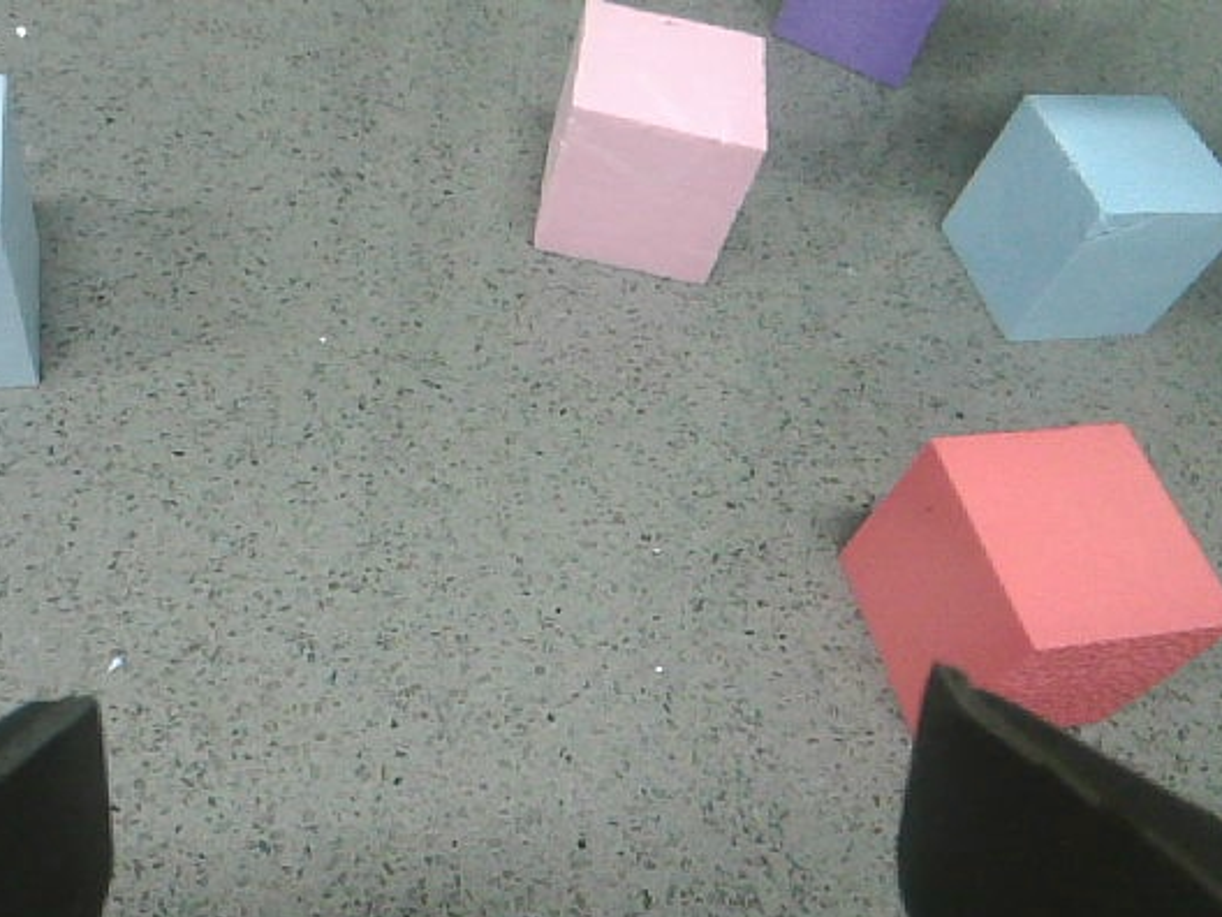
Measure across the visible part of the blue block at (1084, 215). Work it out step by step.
True size ≈ 8.3 cm
Endpoints: (999, 136), (1174, 299)
Size in the image = √((1174 - 999)² + (299 - 136)²) = 239 px
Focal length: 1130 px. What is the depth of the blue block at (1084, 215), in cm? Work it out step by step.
Depth = focal length × true size / size in the image = 1130 × 8.3 / 239 = 39.2 cm
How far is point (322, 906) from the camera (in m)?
0.261
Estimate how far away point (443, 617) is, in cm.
30.8
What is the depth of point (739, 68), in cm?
37.1
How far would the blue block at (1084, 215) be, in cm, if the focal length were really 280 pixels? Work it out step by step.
Depth = focal length × true size / size in the image = 280 × 8.3 / 239 = 9.7 cm
